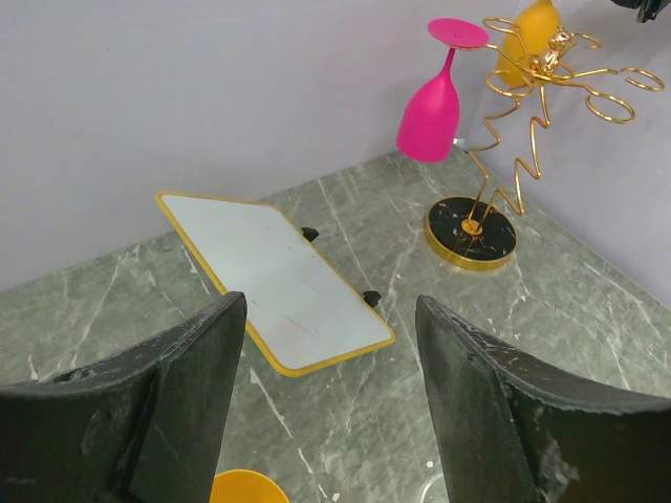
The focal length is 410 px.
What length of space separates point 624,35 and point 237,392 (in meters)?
0.74

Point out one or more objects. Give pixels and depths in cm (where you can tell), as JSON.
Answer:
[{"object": "yellow-edged board", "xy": [263, 261], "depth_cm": 50.9}, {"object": "rack", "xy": [471, 234], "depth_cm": 67.8}, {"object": "orange glass", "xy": [534, 22]}, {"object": "inverted pink glass", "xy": [430, 115]}]

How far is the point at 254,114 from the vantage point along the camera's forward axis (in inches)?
23.38

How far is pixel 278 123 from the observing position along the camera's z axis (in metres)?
0.63

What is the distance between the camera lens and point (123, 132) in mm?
503

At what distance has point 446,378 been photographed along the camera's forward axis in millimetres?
116

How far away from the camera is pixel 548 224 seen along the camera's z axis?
0.74 metres

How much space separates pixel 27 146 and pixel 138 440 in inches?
19.94

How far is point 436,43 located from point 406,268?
393mm

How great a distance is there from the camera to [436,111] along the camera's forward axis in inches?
21.66

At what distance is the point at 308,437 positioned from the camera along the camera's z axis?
0.47 m

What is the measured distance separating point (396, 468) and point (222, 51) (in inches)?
21.07

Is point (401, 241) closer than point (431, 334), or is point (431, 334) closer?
point (431, 334)

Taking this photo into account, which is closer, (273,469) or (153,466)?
(153,466)

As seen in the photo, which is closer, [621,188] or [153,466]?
[153,466]

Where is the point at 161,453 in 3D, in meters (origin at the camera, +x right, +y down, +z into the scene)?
(-0.037, 0.042, 0.087)

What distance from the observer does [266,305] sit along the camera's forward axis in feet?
1.43

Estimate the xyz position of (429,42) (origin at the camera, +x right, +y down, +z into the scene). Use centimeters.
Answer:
(16.0, -35.7, 68.7)
